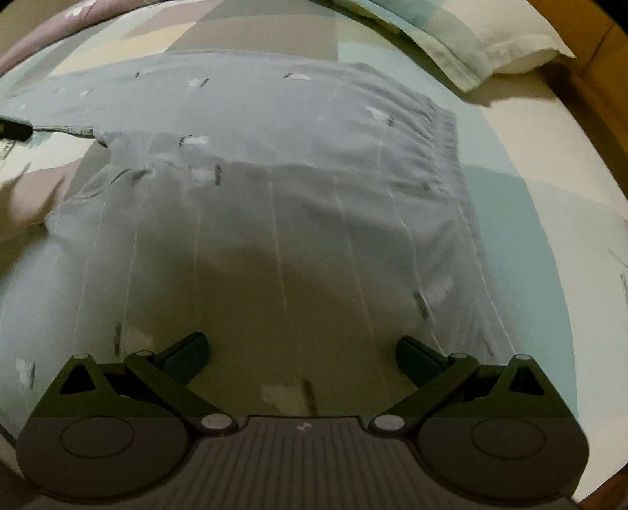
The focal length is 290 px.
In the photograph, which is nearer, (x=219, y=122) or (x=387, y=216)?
(x=387, y=216)

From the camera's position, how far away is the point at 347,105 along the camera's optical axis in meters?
0.221

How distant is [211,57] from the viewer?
262 mm

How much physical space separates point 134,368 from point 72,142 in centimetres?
27.3

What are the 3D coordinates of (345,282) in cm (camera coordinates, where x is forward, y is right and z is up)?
(15.2, 2.0, -0.5)

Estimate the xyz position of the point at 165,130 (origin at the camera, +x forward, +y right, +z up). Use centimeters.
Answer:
(19.7, -11.6, 11.5)

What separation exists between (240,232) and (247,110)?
0.122 m

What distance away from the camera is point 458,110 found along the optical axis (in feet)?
0.779

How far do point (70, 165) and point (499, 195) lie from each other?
0.366 metres

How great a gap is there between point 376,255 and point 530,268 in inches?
4.68

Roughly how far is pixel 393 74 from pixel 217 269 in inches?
10.92

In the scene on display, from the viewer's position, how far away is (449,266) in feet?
0.524

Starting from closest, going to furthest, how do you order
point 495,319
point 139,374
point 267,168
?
point 139,374 → point 495,319 → point 267,168

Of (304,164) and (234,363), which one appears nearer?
(234,363)

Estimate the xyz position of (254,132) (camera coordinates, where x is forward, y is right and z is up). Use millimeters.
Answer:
(196, -39, 103)

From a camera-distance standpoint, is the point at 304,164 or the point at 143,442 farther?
the point at 304,164

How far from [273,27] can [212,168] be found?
31.1 centimetres

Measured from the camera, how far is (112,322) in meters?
0.134

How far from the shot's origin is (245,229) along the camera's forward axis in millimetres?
161

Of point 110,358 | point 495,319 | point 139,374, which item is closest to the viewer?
point 139,374

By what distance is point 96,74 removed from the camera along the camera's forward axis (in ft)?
0.872

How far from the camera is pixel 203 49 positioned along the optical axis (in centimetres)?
27.3

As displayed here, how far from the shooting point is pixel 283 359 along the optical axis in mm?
134
